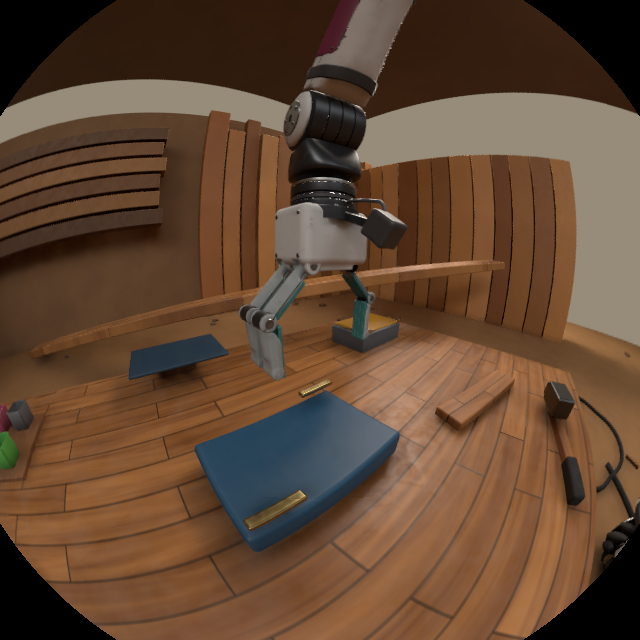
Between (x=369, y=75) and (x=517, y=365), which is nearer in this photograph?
(x=369, y=75)

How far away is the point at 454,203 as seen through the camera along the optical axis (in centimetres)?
139.1

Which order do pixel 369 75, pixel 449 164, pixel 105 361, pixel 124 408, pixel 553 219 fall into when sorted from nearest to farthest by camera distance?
pixel 369 75 → pixel 124 408 → pixel 105 361 → pixel 553 219 → pixel 449 164

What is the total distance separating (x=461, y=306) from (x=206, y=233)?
6.286 feet

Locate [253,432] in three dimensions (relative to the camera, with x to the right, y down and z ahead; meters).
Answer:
(-0.097, 0.165, 0.297)

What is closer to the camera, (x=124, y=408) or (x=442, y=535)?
(x=442, y=535)

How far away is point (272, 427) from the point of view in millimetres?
311

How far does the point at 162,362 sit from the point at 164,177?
1.41 metres

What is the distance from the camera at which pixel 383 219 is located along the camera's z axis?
147 mm

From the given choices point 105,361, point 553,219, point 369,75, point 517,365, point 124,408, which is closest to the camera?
point 369,75

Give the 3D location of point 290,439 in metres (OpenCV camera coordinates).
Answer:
(-0.041, 0.168, 0.290)

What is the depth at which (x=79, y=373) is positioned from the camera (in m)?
0.57

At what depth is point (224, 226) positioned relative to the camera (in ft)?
4.50

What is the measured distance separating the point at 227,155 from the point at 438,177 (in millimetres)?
1612

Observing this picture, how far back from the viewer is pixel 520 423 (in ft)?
1.04

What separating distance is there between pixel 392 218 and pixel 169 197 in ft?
5.39

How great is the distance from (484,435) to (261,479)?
394 millimetres

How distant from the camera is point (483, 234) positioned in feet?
4.22

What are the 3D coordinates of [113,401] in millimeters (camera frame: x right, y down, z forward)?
(-487, 192, 358)

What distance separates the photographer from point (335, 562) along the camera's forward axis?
14.7cm

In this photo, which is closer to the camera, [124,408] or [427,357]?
[124,408]

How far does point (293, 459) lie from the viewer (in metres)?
0.25

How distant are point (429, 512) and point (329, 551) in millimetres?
137
